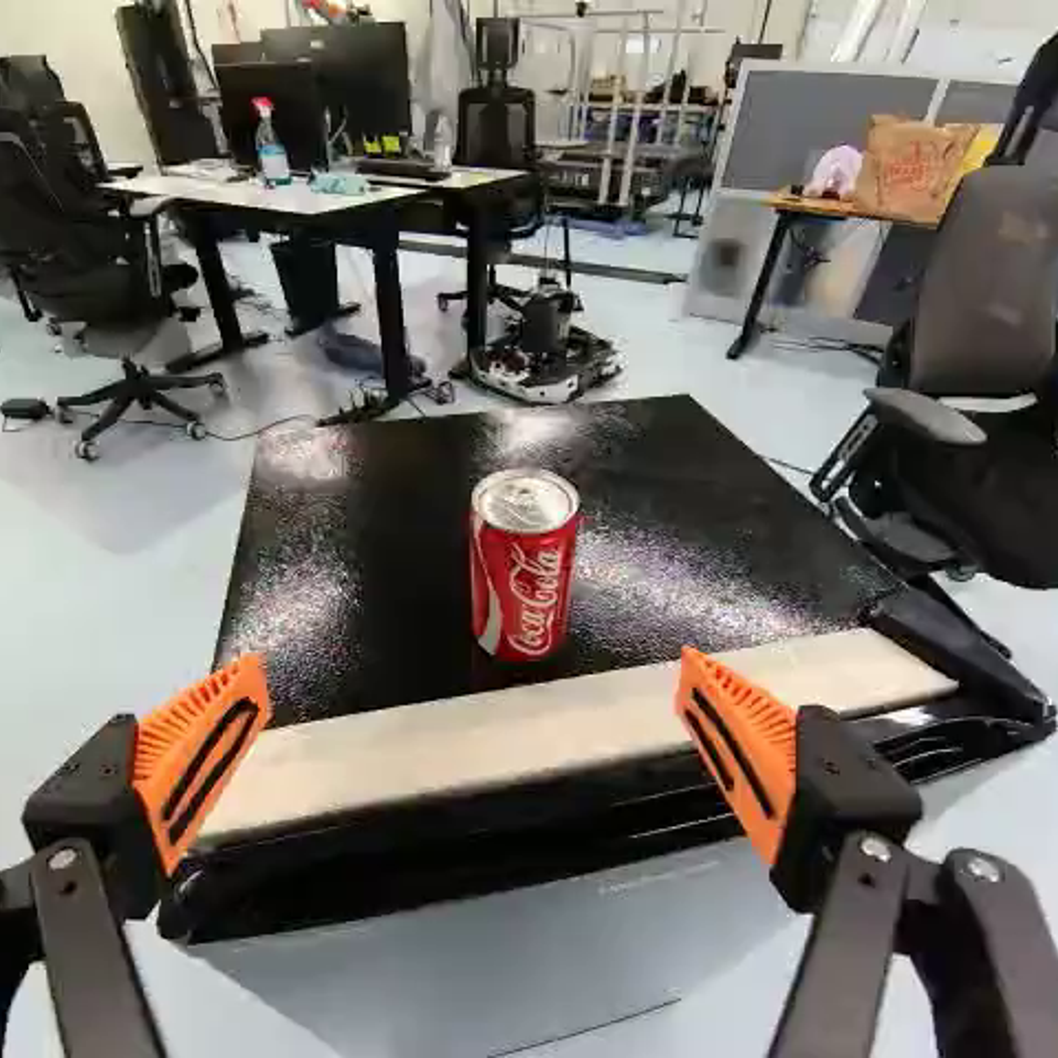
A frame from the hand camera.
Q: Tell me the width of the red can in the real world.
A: 5.4 centimetres
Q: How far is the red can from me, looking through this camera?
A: 26.6 centimetres
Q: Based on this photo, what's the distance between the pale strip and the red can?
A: 9.2 centimetres
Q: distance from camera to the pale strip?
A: 28.6 centimetres
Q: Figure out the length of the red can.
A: 11.2 centimetres
